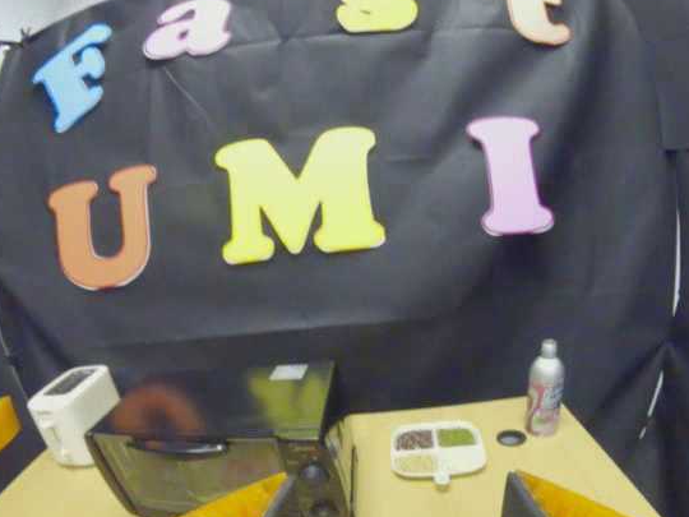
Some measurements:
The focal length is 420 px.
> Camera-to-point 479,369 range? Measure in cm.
84.8
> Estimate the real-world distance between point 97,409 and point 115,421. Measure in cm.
30.8
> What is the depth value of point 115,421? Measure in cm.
47.2
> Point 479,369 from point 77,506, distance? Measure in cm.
91.0
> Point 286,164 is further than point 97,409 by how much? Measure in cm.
20.9
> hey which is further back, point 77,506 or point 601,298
point 601,298
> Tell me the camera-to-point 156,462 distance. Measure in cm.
42.7
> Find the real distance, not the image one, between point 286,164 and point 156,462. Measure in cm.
72.0
